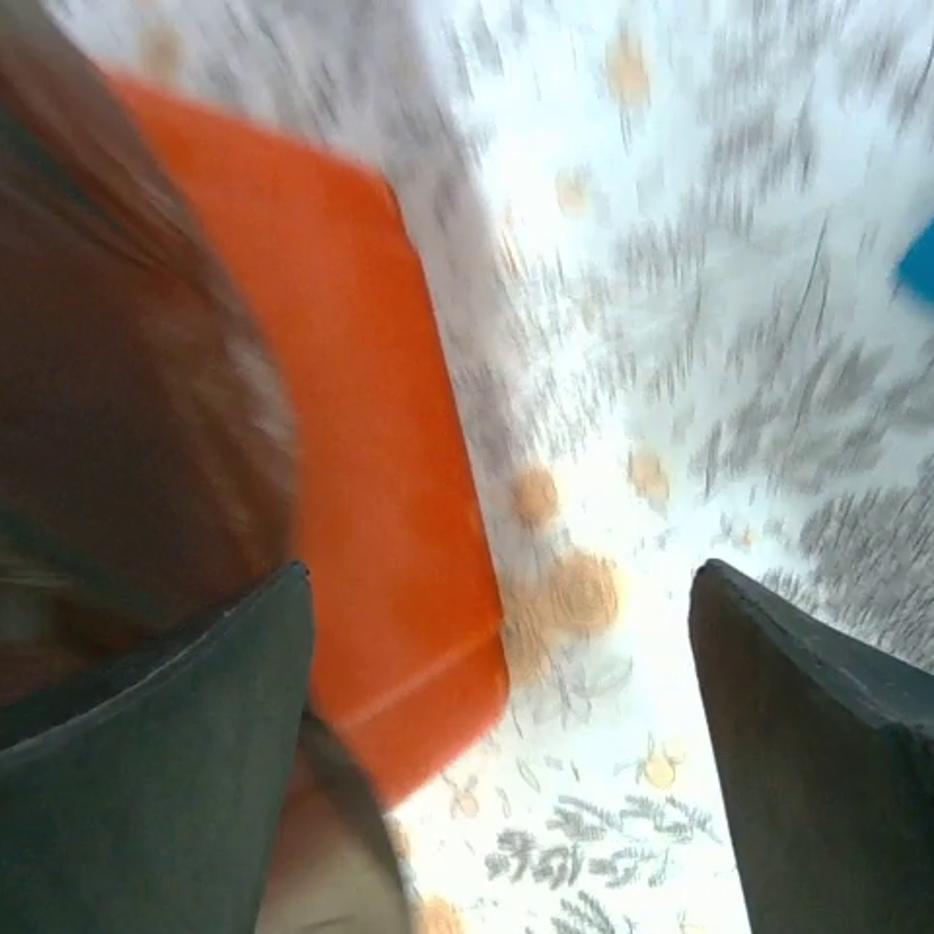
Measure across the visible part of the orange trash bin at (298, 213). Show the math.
Real span ≈ 21.3 cm
Edges: (250, 123), (455, 754)
Span in pixels = √((455 - 250)² + (754 - 123)²) = 663 px
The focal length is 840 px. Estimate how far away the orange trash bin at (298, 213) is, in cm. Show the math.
Distance = focal length · real span / span in pixels = 840 · 21.3 / 663 = 27.0 cm
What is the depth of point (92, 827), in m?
0.07
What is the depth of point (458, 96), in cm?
30.6
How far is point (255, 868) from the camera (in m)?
0.12
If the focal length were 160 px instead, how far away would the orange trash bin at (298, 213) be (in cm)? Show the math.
Distance = focal length · real span / span in pixels = 160 · 21.3 / 663 = 5.1 cm
